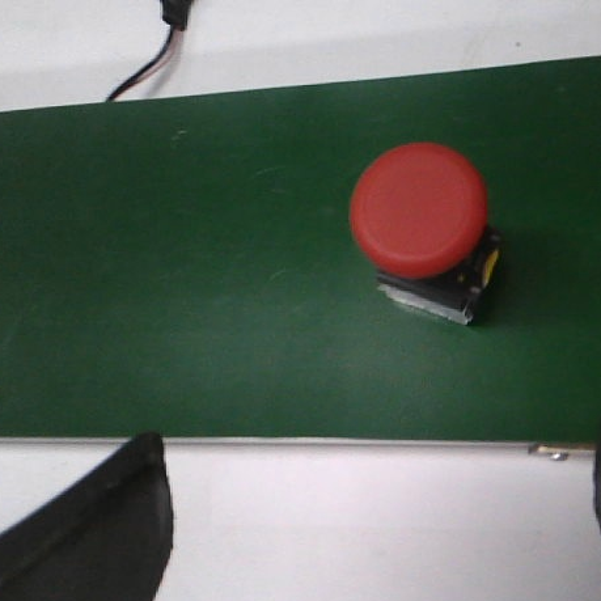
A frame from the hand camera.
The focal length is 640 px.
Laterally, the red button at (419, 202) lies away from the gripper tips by 0.8 centimetres right.
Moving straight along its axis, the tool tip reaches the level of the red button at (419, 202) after 7.4 centimetres.
